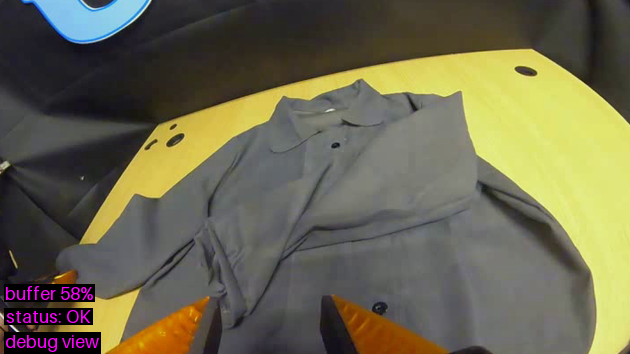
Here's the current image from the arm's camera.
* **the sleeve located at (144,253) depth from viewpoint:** 14 inches
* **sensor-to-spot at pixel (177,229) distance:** 15 inches
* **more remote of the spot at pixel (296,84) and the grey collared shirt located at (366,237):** the spot at pixel (296,84)
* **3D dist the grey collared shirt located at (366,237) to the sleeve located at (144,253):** 12 inches
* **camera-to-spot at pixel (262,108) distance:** 24 inches
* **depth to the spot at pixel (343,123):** 19 inches
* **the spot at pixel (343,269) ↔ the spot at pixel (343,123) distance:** 11 inches
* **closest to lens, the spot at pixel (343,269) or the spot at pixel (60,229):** the spot at pixel (343,269)
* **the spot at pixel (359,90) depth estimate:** 20 inches
